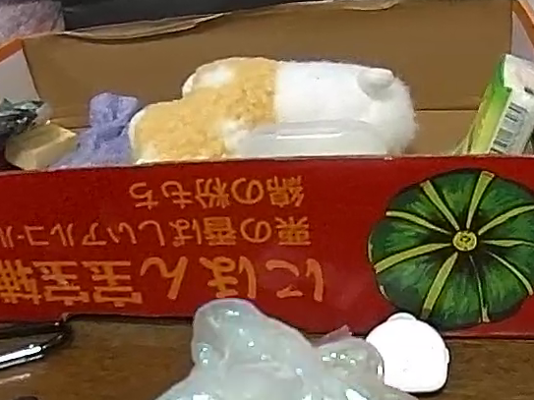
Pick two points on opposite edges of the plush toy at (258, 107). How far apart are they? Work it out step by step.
Physical span: about 12.7 cm
Endpoints: (140, 112), (411, 101)
Span in pixels = sqrt((411 - 140)^2 + (112 - 101)^2) = 271 px
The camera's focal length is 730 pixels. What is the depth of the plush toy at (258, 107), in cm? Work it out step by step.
Depth = focal length * physical span / span in pixels = 730 * 12.7 / 271 = 34.2 cm
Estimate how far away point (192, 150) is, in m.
0.317
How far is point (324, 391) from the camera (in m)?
0.131
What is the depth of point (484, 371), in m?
0.236
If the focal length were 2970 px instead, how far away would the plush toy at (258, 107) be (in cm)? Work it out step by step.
Depth = focal length * physical span / span in pixels = 2970 * 12.7 / 271 = 139.2 cm
